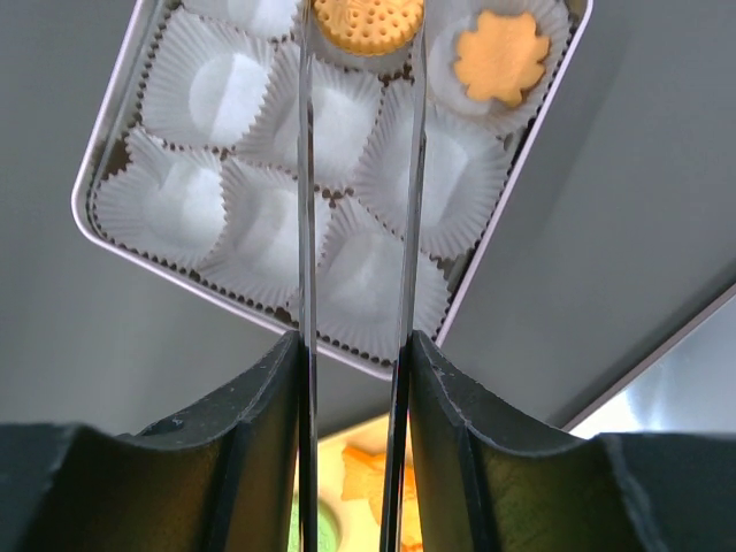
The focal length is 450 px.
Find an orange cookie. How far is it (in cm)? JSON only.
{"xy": [501, 56], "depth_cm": 21.0}
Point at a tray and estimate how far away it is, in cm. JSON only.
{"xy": [104, 158], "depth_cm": 21.3}
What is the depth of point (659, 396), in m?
0.228
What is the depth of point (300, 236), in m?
0.237
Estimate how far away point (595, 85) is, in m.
0.225
